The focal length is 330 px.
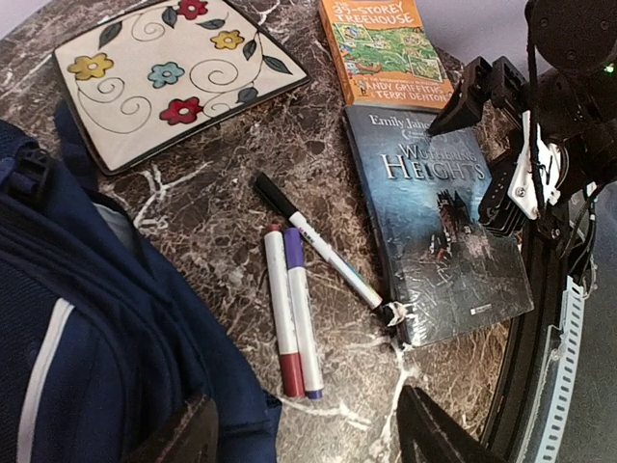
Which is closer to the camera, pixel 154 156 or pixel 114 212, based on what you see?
pixel 114 212

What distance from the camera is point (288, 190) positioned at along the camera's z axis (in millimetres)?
264

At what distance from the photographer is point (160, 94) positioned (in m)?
0.263

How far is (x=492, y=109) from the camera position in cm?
37.7

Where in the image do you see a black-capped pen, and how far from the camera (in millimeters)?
(320, 248), 242 millimeters

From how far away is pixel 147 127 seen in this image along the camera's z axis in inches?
9.69

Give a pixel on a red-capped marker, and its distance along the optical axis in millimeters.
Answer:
[281, 309], 222 millimeters

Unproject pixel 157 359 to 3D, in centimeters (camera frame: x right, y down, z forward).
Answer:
(-7.4, 6.6, 15.3)

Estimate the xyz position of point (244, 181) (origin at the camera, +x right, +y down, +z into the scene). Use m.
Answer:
(-0.044, -0.040, 0.258)

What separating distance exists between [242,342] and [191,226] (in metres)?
0.092

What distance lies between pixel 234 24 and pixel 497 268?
1.194 ft

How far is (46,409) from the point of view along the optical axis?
11.1 cm

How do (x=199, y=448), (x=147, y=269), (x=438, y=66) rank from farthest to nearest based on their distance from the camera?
1. (x=438, y=66)
2. (x=147, y=269)
3. (x=199, y=448)

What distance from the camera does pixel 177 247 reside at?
229mm

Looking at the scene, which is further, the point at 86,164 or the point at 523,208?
the point at 86,164

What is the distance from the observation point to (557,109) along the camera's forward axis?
182 millimetres

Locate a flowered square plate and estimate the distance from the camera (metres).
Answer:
(165,78), 0.271 metres

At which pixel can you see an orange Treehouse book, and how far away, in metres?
(386, 49), 0.332 metres

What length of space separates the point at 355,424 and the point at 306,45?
37.7 cm

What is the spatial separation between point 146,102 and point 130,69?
54 millimetres

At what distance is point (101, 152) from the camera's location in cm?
22.4

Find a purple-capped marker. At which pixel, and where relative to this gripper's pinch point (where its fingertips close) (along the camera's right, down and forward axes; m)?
[301, 319], offset (-0.002, 0.005, 0.128)
